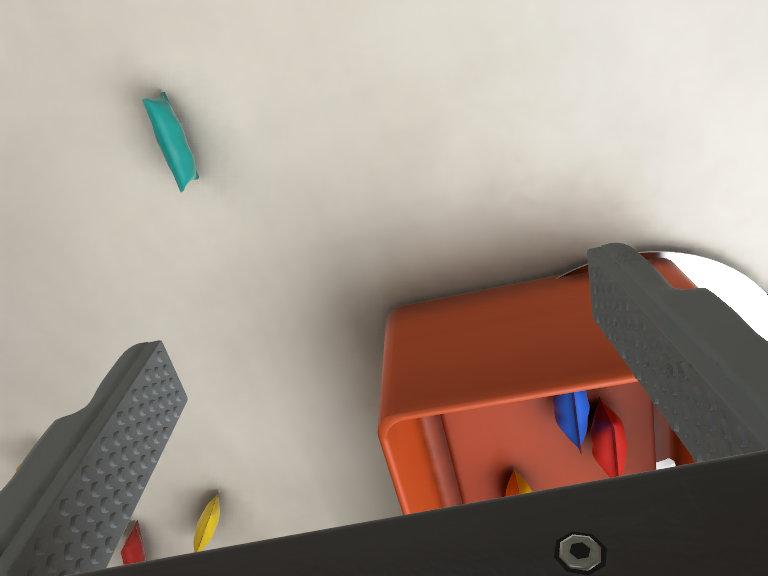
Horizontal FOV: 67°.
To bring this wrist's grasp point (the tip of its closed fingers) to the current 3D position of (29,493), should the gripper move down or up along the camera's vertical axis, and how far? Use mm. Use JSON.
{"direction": "down", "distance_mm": 26}

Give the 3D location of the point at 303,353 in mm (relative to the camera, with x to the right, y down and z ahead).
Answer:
(-78, 64, 567)

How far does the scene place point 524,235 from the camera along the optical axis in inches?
19.99

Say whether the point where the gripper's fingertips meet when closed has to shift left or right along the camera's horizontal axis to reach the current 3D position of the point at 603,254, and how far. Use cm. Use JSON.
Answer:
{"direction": "right", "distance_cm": 5.4}

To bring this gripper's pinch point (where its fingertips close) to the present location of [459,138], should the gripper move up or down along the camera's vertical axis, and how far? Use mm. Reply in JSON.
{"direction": "up", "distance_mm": 132}

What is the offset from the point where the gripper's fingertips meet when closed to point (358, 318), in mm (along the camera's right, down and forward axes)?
(-22, 18, 396)

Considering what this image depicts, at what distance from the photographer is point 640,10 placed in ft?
1.408

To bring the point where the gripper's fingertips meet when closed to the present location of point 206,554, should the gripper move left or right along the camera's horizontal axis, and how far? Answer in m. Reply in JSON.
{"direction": "left", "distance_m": 0.018}

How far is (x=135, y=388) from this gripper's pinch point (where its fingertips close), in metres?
0.060

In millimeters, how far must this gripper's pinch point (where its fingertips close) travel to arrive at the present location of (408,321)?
354

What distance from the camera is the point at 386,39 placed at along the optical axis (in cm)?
44.3

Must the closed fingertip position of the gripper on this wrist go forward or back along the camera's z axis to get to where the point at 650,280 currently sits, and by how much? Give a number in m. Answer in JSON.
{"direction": "back", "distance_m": 0.030}

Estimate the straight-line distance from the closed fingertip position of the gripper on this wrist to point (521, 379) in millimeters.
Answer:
268

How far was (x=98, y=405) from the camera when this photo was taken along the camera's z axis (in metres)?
0.127

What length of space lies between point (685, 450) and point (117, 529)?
569 mm

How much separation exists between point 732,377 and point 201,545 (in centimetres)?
65.6

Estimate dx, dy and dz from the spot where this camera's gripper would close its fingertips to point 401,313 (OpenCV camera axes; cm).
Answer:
(1.8, 1.2, 36.8)

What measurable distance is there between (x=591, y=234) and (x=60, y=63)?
456 millimetres

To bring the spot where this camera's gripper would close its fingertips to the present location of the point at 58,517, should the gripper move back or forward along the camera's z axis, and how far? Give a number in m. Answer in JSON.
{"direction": "back", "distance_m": 0.050}

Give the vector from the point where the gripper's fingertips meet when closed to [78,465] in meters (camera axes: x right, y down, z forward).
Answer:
(-0.056, 0.023, -0.042)
